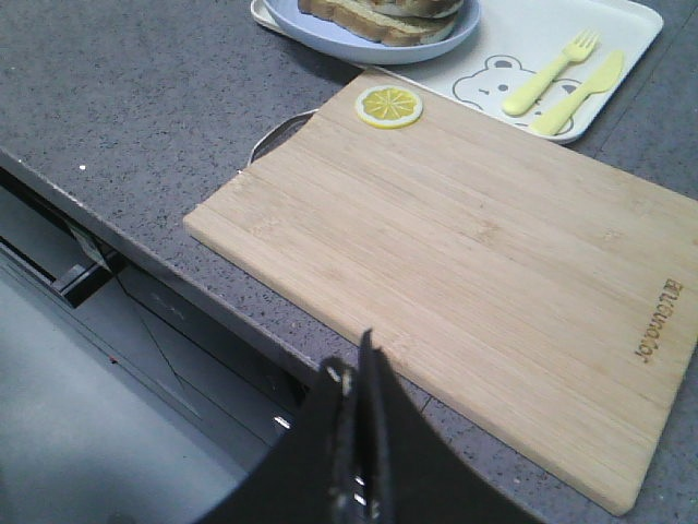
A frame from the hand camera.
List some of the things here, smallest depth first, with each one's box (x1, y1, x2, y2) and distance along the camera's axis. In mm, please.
1. wooden cutting board: [184, 71, 698, 514], 349 mm
2. lemon slice: [354, 85, 423, 129], 462 mm
3. yellow knife: [530, 50, 624, 136], 464 mm
4. blue plate: [264, 0, 481, 66], 485 mm
5. bread slice: [298, 0, 456, 46], 513 mm
6. yellow fork: [502, 29, 599, 116], 536 mm
7. white tray: [251, 0, 663, 143], 553 mm

